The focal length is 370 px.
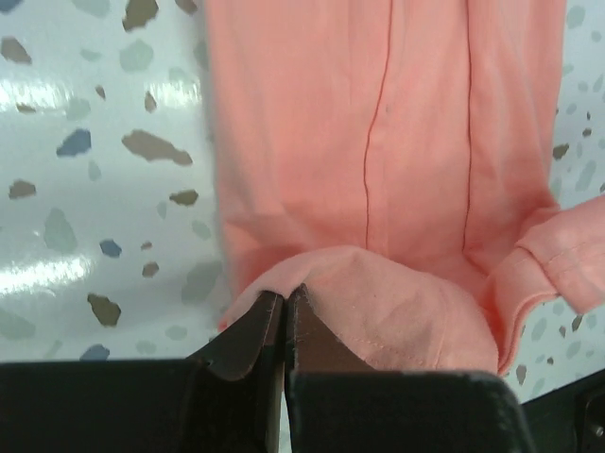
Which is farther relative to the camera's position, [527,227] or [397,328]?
[527,227]

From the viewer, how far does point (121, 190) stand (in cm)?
17.0

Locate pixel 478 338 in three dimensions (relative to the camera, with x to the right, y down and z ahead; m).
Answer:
(0.081, 0.052, 0.173)

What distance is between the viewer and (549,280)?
0.166 metres

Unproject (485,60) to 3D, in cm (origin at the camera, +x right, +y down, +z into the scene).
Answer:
(10.7, -10.2, 22.1)

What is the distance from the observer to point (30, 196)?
15.8cm

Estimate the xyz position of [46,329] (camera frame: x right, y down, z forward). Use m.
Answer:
(-0.122, 0.047, 0.170)

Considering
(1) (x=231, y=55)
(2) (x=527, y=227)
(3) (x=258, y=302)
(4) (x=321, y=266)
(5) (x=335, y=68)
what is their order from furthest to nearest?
(2) (x=527, y=227) > (5) (x=335, y=68) > (1) (x=231, y=55) > (4) (x=321, y=266) > (3) (x=258, y=302)

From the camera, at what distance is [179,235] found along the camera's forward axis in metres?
0.184

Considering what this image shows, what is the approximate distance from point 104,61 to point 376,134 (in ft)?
0.457

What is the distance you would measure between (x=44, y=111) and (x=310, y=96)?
0.120 meters

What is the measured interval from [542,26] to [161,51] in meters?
0.235

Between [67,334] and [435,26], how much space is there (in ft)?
0.837

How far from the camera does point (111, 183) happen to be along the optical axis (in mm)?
168

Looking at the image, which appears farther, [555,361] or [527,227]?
[555,361]

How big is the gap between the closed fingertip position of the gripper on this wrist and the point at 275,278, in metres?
0.015

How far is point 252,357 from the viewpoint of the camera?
7.6 centimetres

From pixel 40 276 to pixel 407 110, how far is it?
0.680ft

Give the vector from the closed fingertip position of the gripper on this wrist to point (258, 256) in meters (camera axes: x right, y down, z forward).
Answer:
(-0.018, -0.010, 0.045)

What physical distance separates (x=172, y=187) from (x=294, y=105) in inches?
2.92

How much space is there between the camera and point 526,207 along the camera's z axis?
249 millimetres

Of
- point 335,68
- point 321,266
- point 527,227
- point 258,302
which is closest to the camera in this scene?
point 258,302

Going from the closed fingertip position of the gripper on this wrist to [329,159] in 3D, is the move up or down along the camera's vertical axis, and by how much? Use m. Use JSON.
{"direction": "up", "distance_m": 0.063}

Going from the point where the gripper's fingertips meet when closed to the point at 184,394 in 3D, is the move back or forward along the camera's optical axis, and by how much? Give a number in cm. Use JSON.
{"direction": "back", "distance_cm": 11.5}

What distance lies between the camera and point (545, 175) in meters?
0.248

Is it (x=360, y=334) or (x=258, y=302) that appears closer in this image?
(x=258, y=302)

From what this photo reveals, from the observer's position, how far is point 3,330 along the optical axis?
0.163 metres
